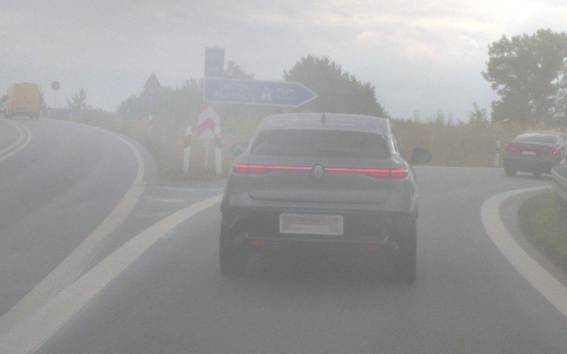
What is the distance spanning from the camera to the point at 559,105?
36.2m

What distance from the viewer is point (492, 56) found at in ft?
119

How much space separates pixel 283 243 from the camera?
13829 mm

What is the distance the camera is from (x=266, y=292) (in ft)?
45.4

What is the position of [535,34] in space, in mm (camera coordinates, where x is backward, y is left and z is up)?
(-36166, -5483, 3076)

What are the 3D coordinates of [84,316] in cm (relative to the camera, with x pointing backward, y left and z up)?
(-1188, 141, -98)

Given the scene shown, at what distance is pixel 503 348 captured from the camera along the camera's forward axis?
11.0 meters

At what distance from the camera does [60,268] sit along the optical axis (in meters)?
15.3

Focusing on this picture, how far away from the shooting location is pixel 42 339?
10754 mm

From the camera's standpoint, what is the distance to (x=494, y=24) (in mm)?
36378

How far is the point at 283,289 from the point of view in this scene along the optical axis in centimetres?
1377

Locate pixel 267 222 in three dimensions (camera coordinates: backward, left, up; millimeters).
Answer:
(-13869, 131, -373)
